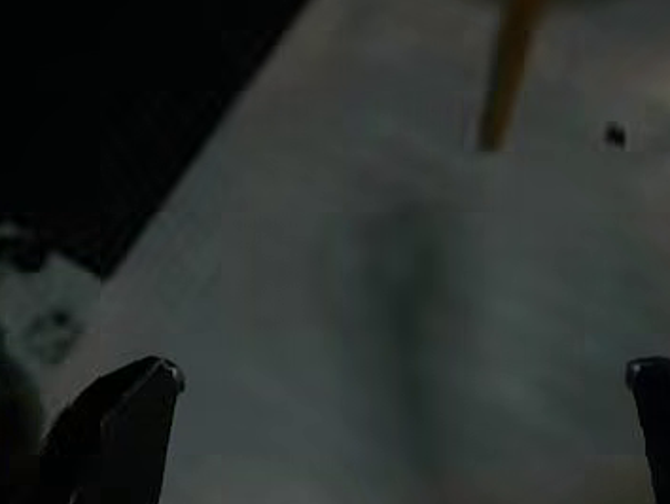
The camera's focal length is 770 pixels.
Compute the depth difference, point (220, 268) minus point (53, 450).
Just about 77.4 cm.
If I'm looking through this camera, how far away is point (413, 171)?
85.8 cm, roughly.
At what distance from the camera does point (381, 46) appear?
That's 90.2 cm.
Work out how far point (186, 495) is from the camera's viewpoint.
Around 77.9 cm.
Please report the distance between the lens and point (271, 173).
That's 87.9 cm.
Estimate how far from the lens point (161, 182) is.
About 86.4 cm from the camera.
